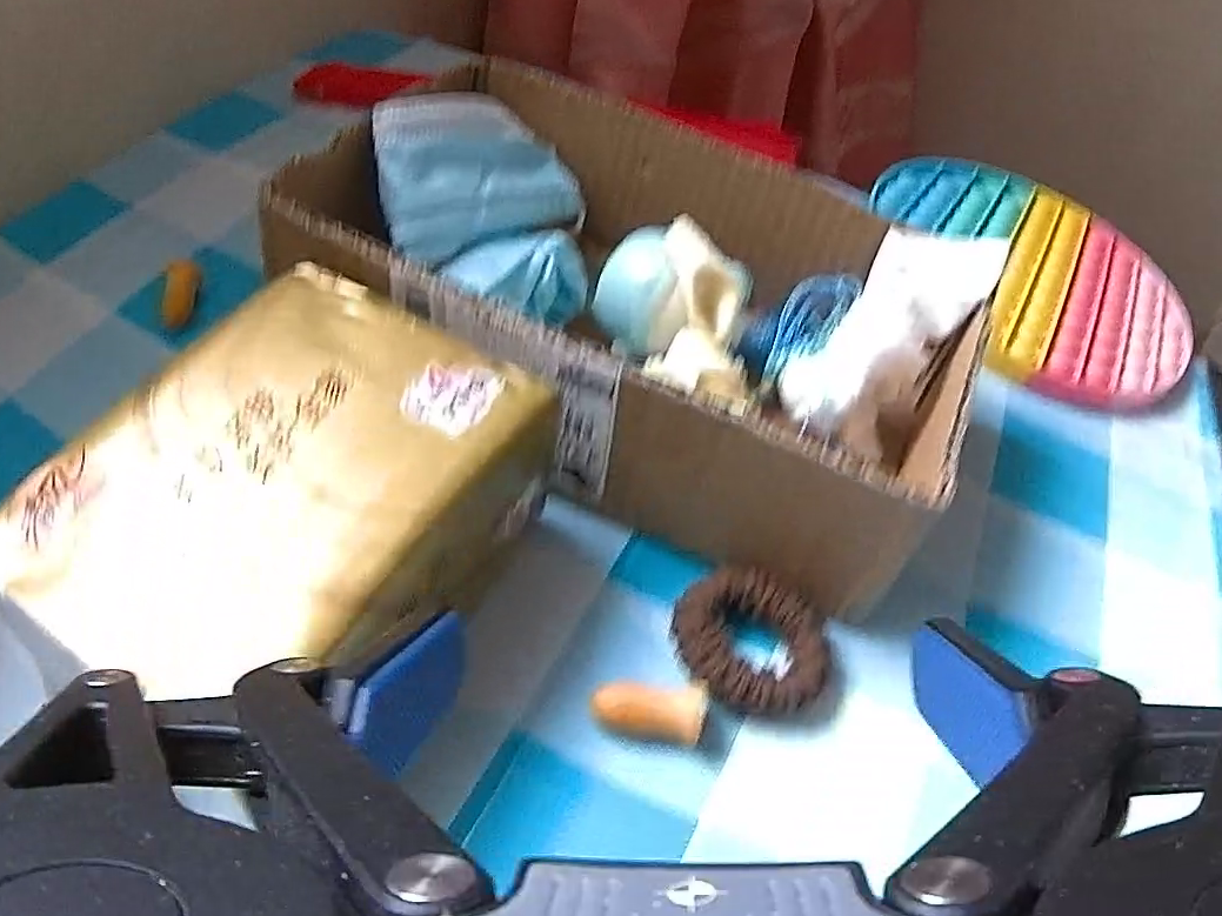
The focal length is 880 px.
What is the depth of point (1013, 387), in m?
0.383
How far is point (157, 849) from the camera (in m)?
0.053
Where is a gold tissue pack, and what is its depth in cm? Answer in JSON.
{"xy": [325, 472], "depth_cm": 19.0}
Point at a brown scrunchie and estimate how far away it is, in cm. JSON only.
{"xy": [723, 594], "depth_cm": 24.8}
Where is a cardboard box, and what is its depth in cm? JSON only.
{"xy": [665, 461], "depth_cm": 24.6}
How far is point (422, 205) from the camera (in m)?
0.284
